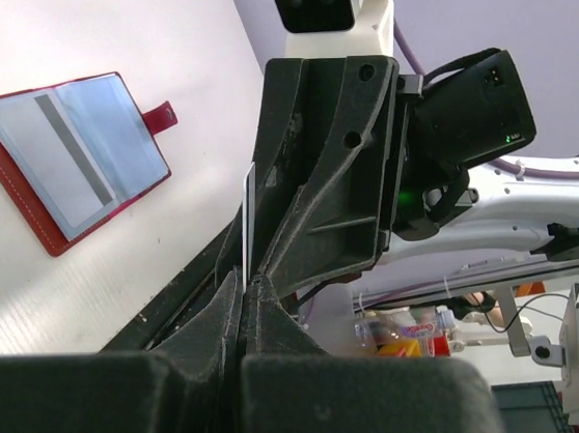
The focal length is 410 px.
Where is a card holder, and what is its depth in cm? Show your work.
Position in the image: (71, 147)
Edges: (46, 87), (127, 205)
Span in the image = sqrt((127 - 46)^2 + (205 - 87)^2) = 143 px
True span ≈ 10.2 cm
Distance = focal length * true span / span in the image = 410 * 10.2 / 143 = 29.2 cm
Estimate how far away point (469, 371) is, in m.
0.03
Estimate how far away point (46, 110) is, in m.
0.28
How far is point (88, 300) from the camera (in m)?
0.28
